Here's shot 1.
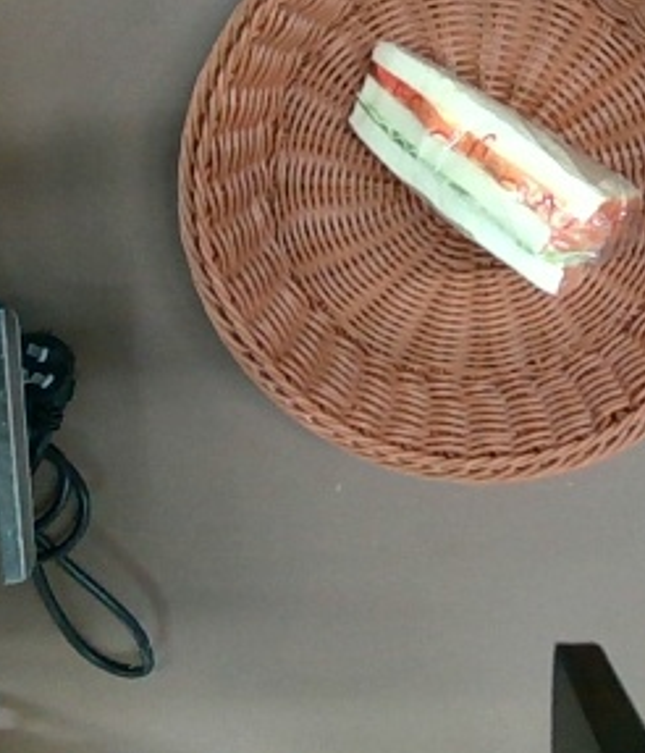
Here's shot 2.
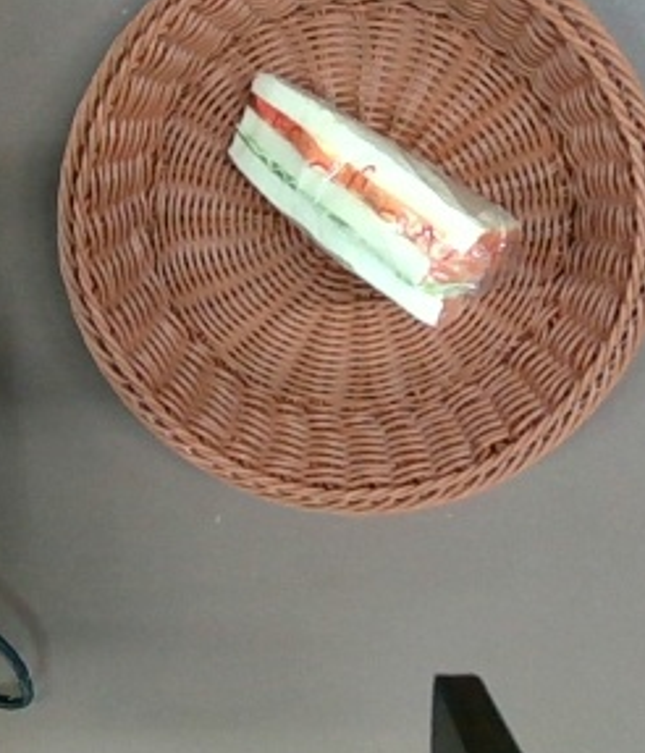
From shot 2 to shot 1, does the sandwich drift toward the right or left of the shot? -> Right
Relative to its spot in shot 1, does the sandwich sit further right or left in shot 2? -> Left
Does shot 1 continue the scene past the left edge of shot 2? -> Yes
